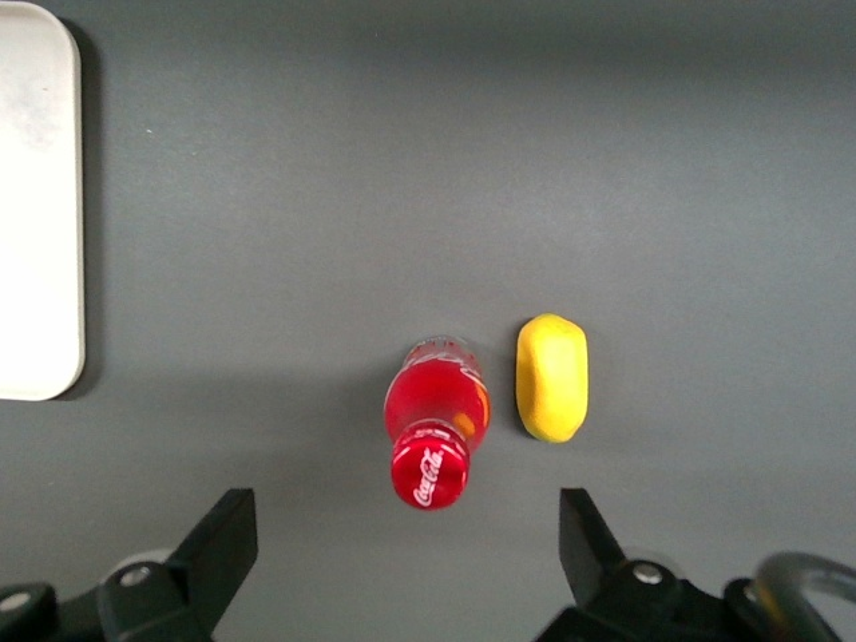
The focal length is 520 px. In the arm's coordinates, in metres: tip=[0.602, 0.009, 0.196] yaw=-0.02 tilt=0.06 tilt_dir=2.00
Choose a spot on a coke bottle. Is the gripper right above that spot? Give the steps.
Coke bottle: at (436, 427)
Where the gripper would land: (408, 471)
Error right in the image ≈ 0.010 m
Error up in the image ≈ 0.012 m
Image right, in the arm's axes = (cos(yaw), sin(yaw)) = (cos(-0.02), sin(-0.02)) = (1.000, -0.020)
Image up, in the arm's axes = (-sin(yaw), cos(yaw)) = (0.020, 1.000)
Move = error right × image right + error up × image up = 0.010 × (1.000, -0.020) + 0.012 × (0.020, 1.000) = (0.010, 0.012) m
Goal = tip + move = (0.602, 0.009) + (0.010, 0.012) = (0.612, 0.021) m
Length of the move = √(0.010² + 0.012²) = 0.016 m
Lined up (within 0.02 m)? 0.016 < 0.02, so yes
